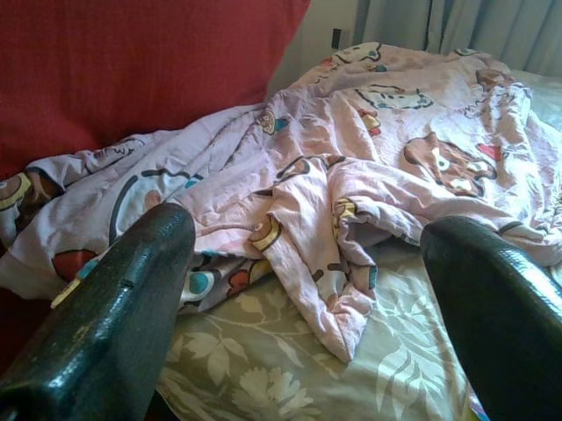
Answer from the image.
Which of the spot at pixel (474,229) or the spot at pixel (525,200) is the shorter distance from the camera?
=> spot at pixel (474,229)
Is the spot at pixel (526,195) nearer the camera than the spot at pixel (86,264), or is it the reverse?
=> spot at pixel (86,264)
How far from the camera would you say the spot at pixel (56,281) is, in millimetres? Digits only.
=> 496
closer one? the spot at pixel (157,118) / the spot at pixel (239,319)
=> spot at pixel (239,319)
